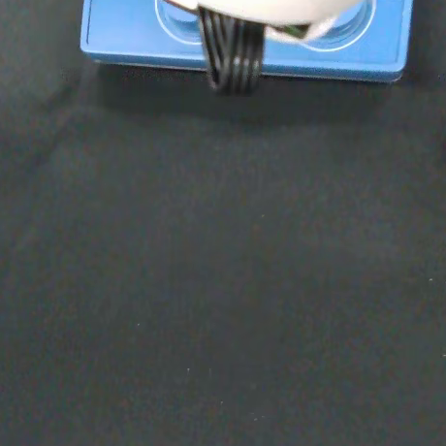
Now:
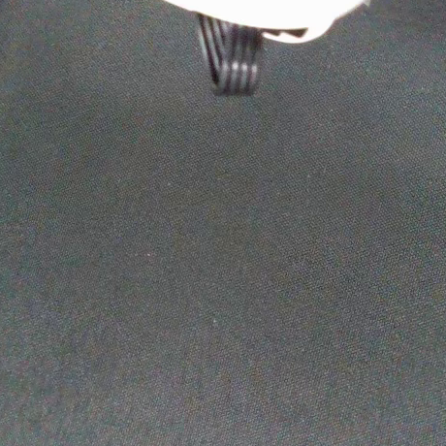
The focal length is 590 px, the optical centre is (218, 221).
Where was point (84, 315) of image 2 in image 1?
[88, 371]
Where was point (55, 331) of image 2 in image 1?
[66, 385]
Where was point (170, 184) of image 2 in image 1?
[150, 272]
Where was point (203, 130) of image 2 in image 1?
[172, 234]
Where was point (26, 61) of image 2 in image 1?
[49, 199]
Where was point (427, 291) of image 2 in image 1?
[339, 332]
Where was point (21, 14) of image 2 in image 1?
[47, 169]
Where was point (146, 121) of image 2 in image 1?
[133, 231]
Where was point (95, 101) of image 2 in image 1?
[97, 221]
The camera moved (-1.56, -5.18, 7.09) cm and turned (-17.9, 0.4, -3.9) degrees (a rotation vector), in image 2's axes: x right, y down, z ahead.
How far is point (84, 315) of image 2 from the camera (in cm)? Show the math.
Match in image 1: (88, 371)
Lens distortion: small
Corrected for the turn = (88, 371) rotated by (17.9, -0.4, 3.9) degrees = (84, 175)
Shift in y = 175 − 315 = -140 px
Pixels from centre = 175 − 221 = -46 px
Depth = (focal length × move down − pixels from centre × move ahead) / shift = (590 × (-5.18) − (-46) × 7.09) / (-140) = (-3056.2 − (-326.14)) / (-140) = -2730.06 / (-140) = 19.5 cm
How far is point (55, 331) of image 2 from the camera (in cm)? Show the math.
Match in image 1: (66, 385)
Lens distortion: small
Corrected for the turn = (66, 385) rotated by (17.9, -0.4, 3.9) degrees = (62, 186)
Shift in y = 186 − 331 = -145 px
Pixels from centre = 186 − 221 = -35 px
Depth = (focal length × move down − pixels from centre × move ahead) / shift = (590 × (-5.18) − (-35) × 7.09) / (-145) = (-3056.2 − (-248.15)) / (-145) = -2808.05 / (-145) = 19.4 cm
